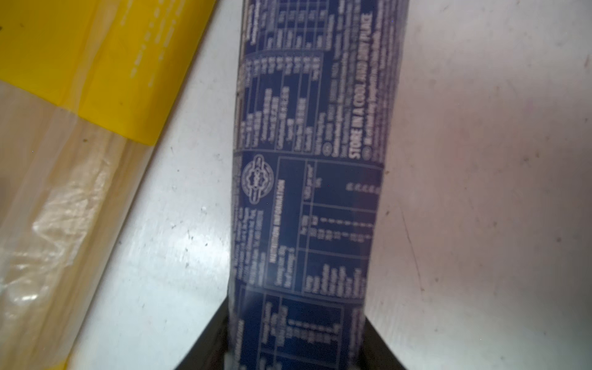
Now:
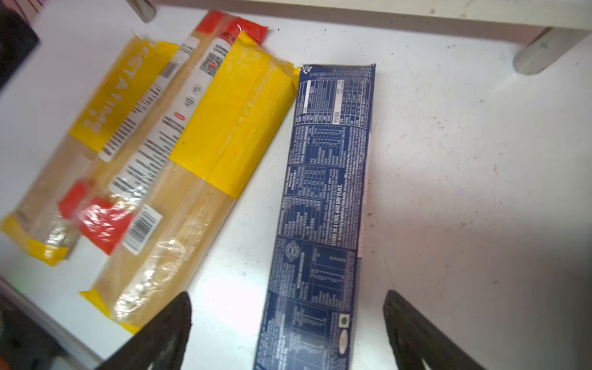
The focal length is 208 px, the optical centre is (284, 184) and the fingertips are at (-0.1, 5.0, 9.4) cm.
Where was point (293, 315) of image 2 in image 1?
[263, 323]
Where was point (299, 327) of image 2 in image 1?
[278, 348]
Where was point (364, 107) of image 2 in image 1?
out of view
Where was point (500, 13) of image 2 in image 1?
out of view
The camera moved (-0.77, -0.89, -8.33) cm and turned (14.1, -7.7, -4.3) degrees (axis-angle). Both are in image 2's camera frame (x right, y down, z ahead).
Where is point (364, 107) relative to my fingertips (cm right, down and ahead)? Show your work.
Match in image 1: out of view, so can't triangulate
Depth ≈ 17.6 cm
Right of the camera ≈ 6.8 cm
Down from the camera ≈ -6.1 cm
From the fingertips = (right, down, depth) − fingertips = (6.8, -6.1, 17.6) − (-0.1, 5.0, 9.4) = (6.9, -11.1, 8.2) cm
Would closing now pinch that exact spot? no
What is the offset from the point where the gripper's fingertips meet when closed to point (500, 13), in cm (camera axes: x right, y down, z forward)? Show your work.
Match in image 1: out of view, so can't triangulate
Depth ≈ 14.7 cm
Right of the camera ≈ 15.4 cm
Down from the camera ≈ -11.3 cm
From the fingertips = (right, down, depth) − fingertips = (15.4, -11.3, 14.7) − (-0.1, 5.0, 9.4) = (15.5, -16.3, 5.3) cm
Would closing now pinch that exact spot? no
